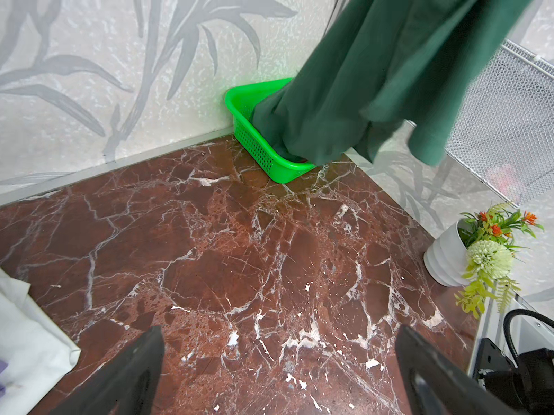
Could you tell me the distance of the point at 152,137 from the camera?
1.696 ft

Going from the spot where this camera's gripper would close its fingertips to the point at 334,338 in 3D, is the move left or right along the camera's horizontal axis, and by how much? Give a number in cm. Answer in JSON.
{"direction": "right", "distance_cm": 10.1}

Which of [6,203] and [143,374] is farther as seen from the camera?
[6,203]

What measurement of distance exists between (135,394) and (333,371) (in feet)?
1.236

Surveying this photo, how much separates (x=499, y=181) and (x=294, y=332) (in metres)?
0.509

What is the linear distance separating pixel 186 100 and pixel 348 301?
1.707 ft

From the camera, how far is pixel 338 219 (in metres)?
0.564

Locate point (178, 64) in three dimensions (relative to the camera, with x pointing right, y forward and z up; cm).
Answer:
(-18.9, 44.7, 25.6)

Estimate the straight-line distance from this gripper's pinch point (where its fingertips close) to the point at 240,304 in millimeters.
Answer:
317

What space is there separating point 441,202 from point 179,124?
0.719 m

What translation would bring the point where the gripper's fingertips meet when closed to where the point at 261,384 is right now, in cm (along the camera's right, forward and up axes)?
(-2.2, 24.3, -18.9)

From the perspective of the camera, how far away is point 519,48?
1.419 feet

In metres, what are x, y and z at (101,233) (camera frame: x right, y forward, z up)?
(-0.285, 0.384, -0.039)

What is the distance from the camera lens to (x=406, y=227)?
0.628 m

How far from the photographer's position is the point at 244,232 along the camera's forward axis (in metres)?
0.466

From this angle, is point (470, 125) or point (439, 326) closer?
point (439, 326)

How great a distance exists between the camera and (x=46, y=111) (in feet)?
1.176

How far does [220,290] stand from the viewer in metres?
0.391

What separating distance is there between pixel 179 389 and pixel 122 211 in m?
0.282

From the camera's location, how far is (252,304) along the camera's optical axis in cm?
39.4

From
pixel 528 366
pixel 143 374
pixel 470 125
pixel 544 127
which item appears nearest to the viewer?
pixel 143 374

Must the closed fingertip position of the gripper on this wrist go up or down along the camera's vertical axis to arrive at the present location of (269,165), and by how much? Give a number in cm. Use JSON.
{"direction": "up", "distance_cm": 13.8}

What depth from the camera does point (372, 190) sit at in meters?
0.668

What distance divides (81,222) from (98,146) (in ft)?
0.483

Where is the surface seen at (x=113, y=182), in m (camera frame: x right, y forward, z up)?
(-0.305, 0.438, 0.044)

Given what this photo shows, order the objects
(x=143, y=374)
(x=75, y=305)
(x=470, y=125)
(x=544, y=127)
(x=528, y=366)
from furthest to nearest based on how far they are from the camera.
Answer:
(x=470, y=125) > (x=544, y=127) > (x=528, y=366) > (x=75, y=305) > (x=143, y=374)
